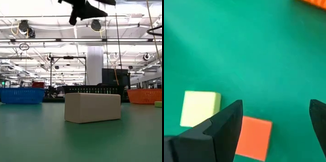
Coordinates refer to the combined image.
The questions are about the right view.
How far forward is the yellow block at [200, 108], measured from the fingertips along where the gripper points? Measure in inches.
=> 0.7 in in the pointing direction.
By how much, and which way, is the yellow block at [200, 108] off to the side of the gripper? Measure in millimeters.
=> 65 mm left, more or less.
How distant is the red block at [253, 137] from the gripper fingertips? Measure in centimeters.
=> Around 3.8 cm to the red block at [253, 137].
